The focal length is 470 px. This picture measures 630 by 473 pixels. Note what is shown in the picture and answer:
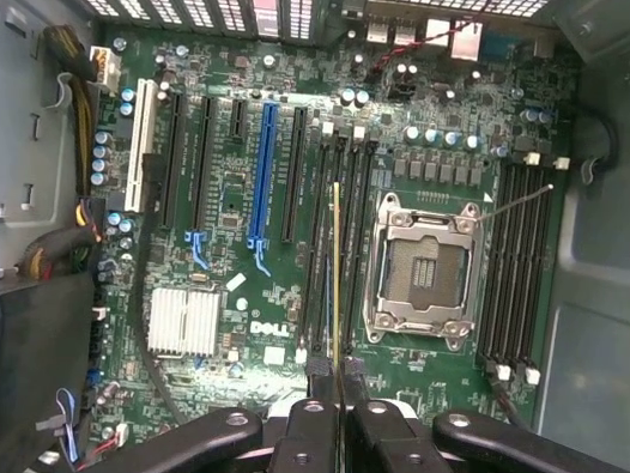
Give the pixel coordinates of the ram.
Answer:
[337,284]

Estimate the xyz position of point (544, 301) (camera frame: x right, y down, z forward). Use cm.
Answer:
(15.9, 4.5, 33.1)

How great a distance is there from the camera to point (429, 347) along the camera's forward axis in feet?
1.078

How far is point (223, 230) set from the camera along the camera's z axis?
12.52 inches

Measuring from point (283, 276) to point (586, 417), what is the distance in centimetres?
20.5

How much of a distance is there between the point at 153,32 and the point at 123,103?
5.2cm

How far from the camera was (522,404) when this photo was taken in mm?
334

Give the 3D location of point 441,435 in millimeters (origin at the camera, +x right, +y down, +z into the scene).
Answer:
(26, 42, 99)

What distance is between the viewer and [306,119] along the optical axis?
0.314 meters

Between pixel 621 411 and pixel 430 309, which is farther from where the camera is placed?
pixel 430 309

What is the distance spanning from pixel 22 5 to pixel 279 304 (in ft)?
0.733

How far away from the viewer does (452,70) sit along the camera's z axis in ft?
1.037

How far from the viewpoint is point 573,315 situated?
0.308 meters

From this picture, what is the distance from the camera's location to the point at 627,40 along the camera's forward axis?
0.241m

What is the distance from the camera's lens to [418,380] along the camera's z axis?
1.081ft

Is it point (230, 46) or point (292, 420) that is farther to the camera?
point (230, 46)

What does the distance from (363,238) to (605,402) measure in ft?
0.556
